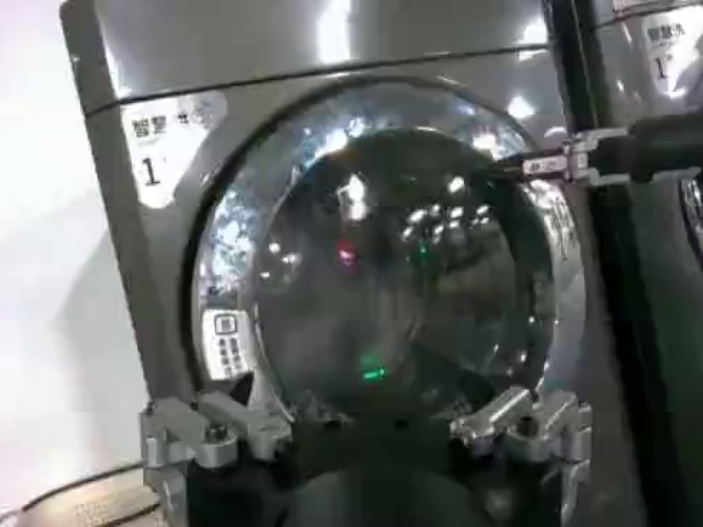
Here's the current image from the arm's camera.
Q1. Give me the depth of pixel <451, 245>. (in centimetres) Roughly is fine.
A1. about 64 centimetres

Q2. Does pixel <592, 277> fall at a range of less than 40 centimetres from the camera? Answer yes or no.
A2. no

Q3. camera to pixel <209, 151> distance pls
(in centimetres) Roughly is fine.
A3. about 56 centimetres

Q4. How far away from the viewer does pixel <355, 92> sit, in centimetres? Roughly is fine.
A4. about 60 centimetres

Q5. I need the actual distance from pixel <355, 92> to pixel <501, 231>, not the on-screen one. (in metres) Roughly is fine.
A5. about 0.27 metres

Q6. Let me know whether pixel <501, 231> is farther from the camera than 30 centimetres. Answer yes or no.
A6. yes

